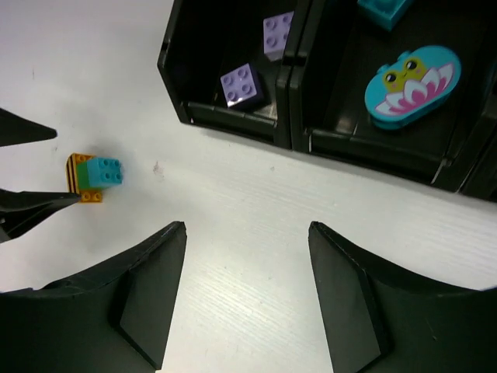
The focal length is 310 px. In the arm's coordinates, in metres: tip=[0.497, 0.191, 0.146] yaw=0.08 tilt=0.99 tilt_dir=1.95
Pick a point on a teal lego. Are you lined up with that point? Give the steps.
Teal lego: pixel (97, 172)
Where the gripper would land, going straight down: (311, 218)
Error right in the picture ~ -0.241 m
Error up in the picture ~ 0.051 m
Picture right, in the arm's axes = (cos(yaw), sin(yaw)) = (cos(0.08), sin(0.08)) = (0.997, 0.080)
Picture up, in the arm's axes = (-sin(yaw), cos(yaw)) = (-0.080, 0.997)
Move = error right * picture right + error up * picture up = -0.241 * (0.997, 0.080) + 0.051 * (-0.080, 0.997) = (-0.244, 0.032) m
Target = tip + move = (0.497, 0.191) + (-0.244, 0.032) = (0.253, 0.223) m
Length of the move = sqrt((-0.244)**2 + 0.032**2) = 0.246 m
Lined up (within 0.02 m)? 0.246 >= 0.02, so no
